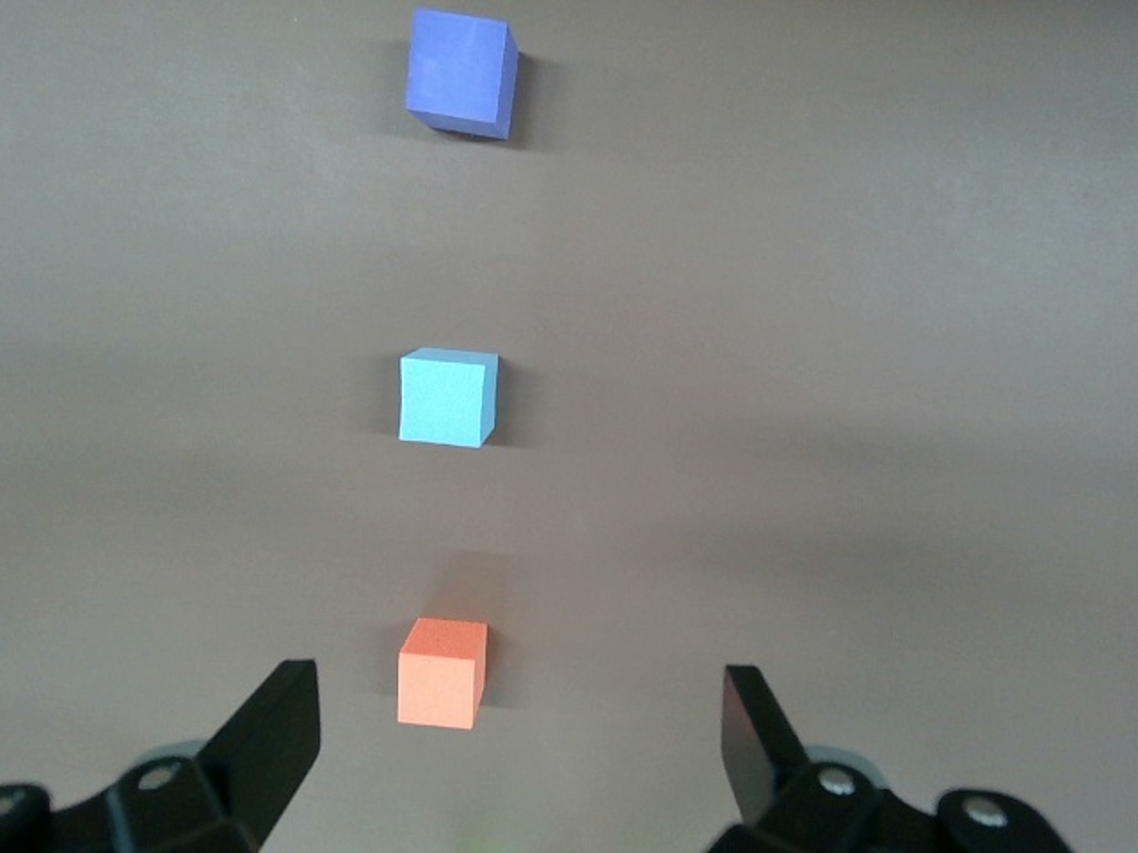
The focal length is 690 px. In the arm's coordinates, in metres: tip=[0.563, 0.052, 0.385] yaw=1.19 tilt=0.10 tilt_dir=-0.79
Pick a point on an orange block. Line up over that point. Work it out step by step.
Orange block: pixel (441, 676)
Going straight down, the gripper lands at: (575, 401)
Gap right in the picture ≈ -0.106 m
Gap up in the picture ≈ -0.212 m
Picture right, in the arm's axes = (cos(yaw), sin(yaw)) = (cos(1.19), sin(1.19)) = (0.372, 0.928)
Picture up, in the arm's axes = (-sin(yaw), cos(yaw)) = (-0.928, 0.372)
Move = gap right × picture right + gap up × picture up = -0.106 × (0.372, 0.928) + (-0.212) × (-0.928, 0.372) = (0.157, -0.177) m
Target = tip + move = (0.563, 0.052) + (0.157, -0.177) = (0.720, -0.125) m
Length of the move = √(0.157² + (-0.177)²) = 0.237 m
Lined up already (within 0.02 m)? 0.237 ≥ 0.02, so no
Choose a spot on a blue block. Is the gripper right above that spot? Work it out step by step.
Blue block: pixel (447, 397)
Going straight down, the gripper lands at: (575, 401)
Gap right in the picture ≈ -0.088 m
Gap up in the picture ≈ 0.014 m
Picture right, in the arm's axes = (cos(yaw), sin(yaw)) = (cos(1.19), sin(1.19)) = (0.372, 0.928)
Picture up, in the arm's axes = (-sin(yaw), cos(yaw)) = (-0.928, 0.372)
Move = gap right × picture right + gap up × picture up = -0.088 × (0.372, 0.928) + 0.014 × (-0.928, 0.372) = (-0.046, -0.076) m
Target = tip + move = (0.563, 0.052) + (-0.046, -0.076) = (0.517, -0.024) m
Length of the move = √((-0.046)² + (-0.076)²) = 0.089 m
Lined up (within 0.02 m)? 0.089 ≥ 0.02, so no
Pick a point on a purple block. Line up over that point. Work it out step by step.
Purple block: pixel (463, 71)
Going straight down, the gripper lands at: (575, 401)
Gap right in the picture ≈ -0.068 m
Gap up in the picture ≈ 0.224 m
Picture right, in the arm's axes = (cos(yaw), sin(yaw)) = (cos(1.19), sin(1.19)) = (0.372, 0.928)
Picture up, in the arm's axes = (-sin(yaw), cos(yaw)) = (-0.928, 0.372)
Move = gap right × picture right + gap up × picture up = -0.068 × (0.372, 0.928) + 0.224 × (-0.928, 0.372) = (-0.233, 0.020) m
Target = tip + move = (0.563, 0.052) + (-0.233, 0.020) = (0.330, 0.072) m
Length of the move = √((-0.233)² + 0.020²) = 0.234 m
Lined up already (within 0.02 m)? 0.234 ≥ 0.02, so no
